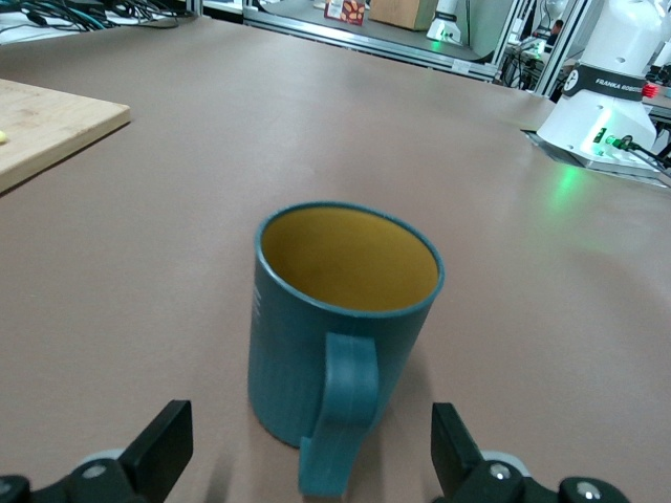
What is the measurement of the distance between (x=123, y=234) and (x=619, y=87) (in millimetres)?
798

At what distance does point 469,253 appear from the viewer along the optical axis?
0.385 metres

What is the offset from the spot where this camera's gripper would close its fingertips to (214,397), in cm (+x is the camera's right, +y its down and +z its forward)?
(-5.4, 1.1, 4.4)

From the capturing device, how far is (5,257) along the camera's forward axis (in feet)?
0.856

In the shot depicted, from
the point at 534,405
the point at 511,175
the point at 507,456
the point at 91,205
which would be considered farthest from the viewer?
the point at 511,175

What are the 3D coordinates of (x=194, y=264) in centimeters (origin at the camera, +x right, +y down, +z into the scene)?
(-10.4, 0.6, 29.2)

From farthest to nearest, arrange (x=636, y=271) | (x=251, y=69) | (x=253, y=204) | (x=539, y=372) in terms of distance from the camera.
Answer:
(x=251, y=69) → (x=636, y=271) → (x=253, y=204) → (x=539, y=372)

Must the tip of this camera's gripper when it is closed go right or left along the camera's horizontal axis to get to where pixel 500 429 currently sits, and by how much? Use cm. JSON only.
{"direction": "right", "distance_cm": 10.1}

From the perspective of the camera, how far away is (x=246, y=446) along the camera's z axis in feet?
0.625

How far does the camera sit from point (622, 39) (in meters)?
0.667

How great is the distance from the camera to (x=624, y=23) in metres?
0.660

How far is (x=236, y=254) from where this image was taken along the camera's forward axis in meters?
0.313

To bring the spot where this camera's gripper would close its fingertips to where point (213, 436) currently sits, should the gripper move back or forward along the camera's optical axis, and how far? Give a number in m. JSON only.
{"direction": "forward", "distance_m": 0.027}

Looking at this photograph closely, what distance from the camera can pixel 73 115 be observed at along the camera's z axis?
424 mm

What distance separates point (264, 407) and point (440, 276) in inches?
3.97

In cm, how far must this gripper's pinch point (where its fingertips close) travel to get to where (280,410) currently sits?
2.3

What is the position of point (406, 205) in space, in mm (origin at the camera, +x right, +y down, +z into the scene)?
(73, -54, 442)

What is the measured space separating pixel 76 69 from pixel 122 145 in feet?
0.971

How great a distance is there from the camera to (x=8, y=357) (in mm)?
204

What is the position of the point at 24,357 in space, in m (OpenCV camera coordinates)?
(-0.160, 0.052, 0.206)

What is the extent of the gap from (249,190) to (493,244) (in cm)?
25.0

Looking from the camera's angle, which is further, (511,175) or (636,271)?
(511,175)

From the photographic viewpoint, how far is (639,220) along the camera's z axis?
1.813ft

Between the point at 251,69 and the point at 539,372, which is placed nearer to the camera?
the point at 539,372

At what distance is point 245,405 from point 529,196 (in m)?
0.483

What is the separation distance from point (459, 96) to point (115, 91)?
0.817 meters
